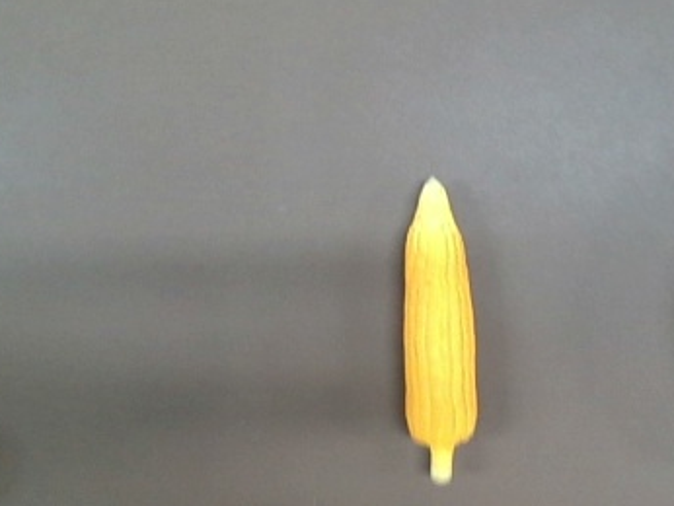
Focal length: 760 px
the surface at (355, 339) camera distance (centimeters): 53.8
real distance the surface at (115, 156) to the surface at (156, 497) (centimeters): 25.0
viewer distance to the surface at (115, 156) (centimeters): 55.4
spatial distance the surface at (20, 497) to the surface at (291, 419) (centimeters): 21.7
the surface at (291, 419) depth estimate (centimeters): 55.0
